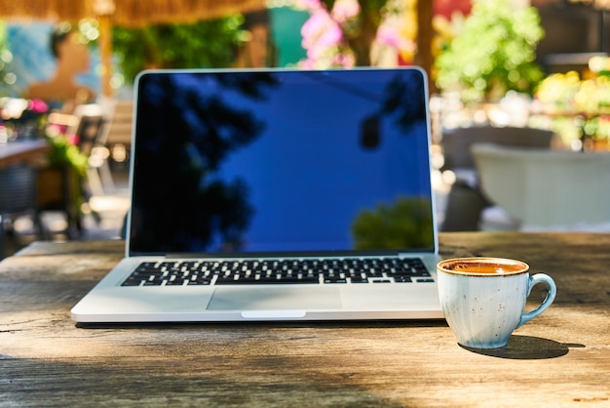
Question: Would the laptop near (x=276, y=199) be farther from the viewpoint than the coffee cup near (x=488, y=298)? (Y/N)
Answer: Y

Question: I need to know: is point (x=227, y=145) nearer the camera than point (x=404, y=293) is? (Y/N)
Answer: N

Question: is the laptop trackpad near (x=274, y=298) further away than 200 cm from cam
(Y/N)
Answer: N

